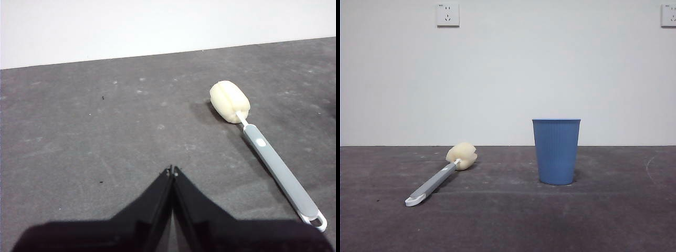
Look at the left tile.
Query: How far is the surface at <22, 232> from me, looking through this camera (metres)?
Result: About 0.236 m from the camera.
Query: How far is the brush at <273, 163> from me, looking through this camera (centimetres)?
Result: I'd say 28.7 cm.
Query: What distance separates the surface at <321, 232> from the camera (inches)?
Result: 2.2 in or so.
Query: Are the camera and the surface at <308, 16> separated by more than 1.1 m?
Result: Nope
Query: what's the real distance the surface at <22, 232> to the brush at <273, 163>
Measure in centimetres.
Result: Around 28.1 cm, point to point.
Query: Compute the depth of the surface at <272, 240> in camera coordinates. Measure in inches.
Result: 2.1 in.
